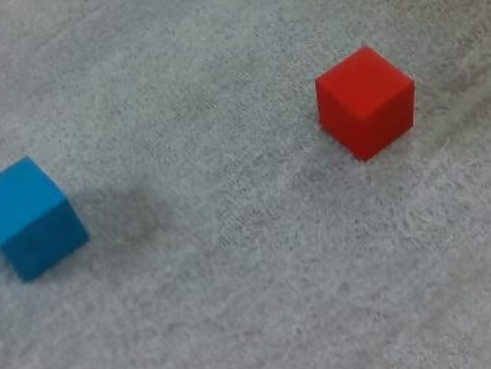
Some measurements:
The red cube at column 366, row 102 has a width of 5.5 cm.
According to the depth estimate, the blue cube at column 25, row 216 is 39.2 cm from the camera.
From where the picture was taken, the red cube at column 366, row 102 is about 42.0 cm away.
